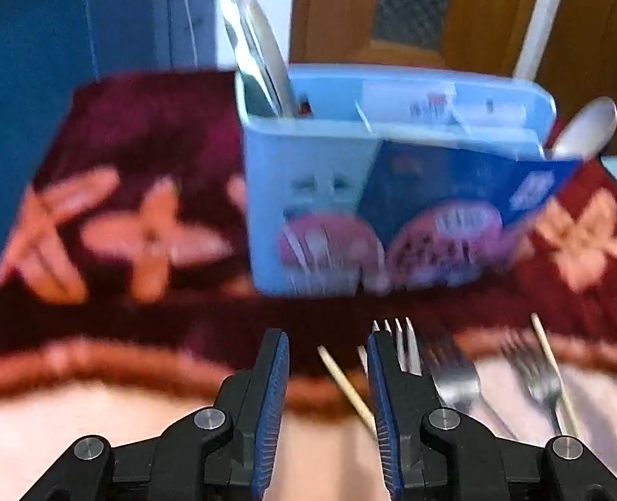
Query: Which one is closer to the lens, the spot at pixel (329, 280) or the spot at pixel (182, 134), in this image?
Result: the spot at pixel (329, 280)
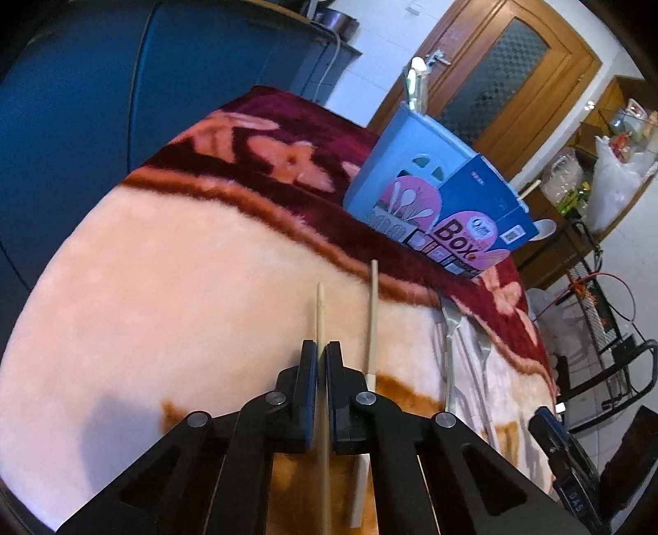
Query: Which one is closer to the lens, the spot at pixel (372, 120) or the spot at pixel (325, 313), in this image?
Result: the spot at pixel (325, 313)
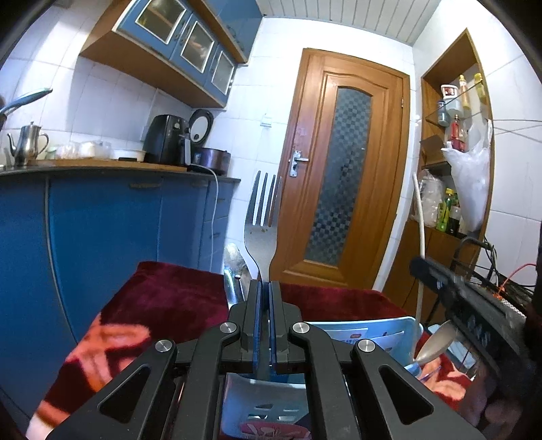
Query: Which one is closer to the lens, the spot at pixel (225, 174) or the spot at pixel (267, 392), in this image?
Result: the spot at pixel (267, 392)
